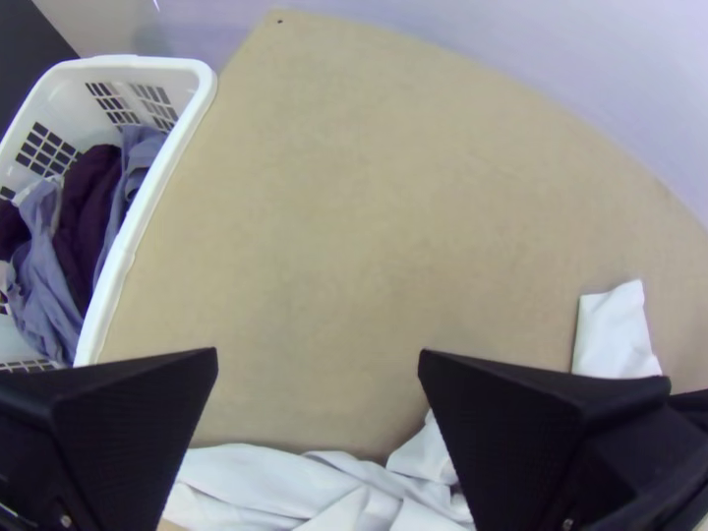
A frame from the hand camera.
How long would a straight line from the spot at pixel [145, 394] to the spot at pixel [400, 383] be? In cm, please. 23.2 cm.
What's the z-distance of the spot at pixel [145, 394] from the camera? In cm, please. 5.9 cm.
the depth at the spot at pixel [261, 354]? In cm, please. 26.3 cm.
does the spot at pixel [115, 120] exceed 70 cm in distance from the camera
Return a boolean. False
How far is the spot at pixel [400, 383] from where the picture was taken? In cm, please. 26.5 cm.
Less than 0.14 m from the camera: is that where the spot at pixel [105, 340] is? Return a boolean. False
